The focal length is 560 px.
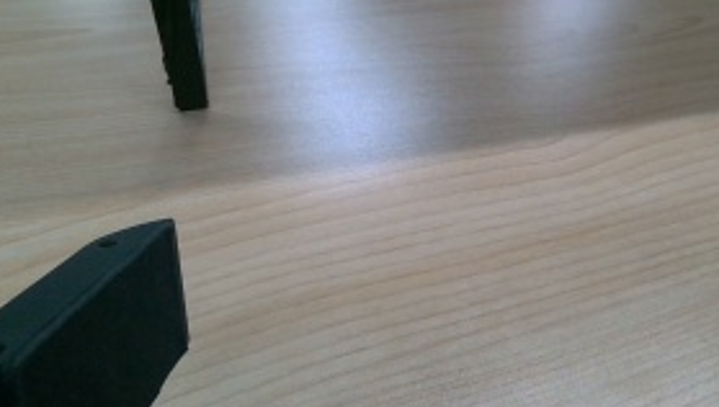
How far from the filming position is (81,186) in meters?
0.21

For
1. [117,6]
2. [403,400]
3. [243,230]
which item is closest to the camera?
[403,400]

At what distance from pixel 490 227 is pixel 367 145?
6.6 cm

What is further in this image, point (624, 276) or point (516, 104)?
point (516, 104)

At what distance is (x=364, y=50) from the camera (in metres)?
0.30

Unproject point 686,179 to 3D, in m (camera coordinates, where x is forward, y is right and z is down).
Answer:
(0.218, 0.134, -0.010)

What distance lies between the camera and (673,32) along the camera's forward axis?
0.33 metres

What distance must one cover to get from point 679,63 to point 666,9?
86 mm

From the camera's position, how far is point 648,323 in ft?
0.53

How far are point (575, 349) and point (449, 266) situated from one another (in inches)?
1.82

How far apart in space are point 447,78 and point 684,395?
0.598 ft

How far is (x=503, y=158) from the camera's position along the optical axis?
22.7cm

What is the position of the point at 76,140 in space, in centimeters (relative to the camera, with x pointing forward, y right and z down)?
(23.4, -11.3, -2.5)

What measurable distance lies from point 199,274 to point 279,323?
33 mm

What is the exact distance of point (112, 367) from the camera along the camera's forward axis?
0.239ft

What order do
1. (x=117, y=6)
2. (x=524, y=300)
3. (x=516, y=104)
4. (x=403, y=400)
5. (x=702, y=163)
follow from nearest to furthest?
(x=403, y=400)
(x=524, y=300)
(x=702, y=163)
(x=516, y=104)
(x=117, y=6)

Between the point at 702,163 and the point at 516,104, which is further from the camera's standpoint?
the point at 516,104

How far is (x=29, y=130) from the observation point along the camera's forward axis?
23.8cm

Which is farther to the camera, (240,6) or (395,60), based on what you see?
(240,6)

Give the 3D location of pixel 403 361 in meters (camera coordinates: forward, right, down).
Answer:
(0.153, 0.012, 0.044)

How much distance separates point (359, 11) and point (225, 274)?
218 millimetres

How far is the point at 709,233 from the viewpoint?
0.19m

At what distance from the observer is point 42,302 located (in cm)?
6.8
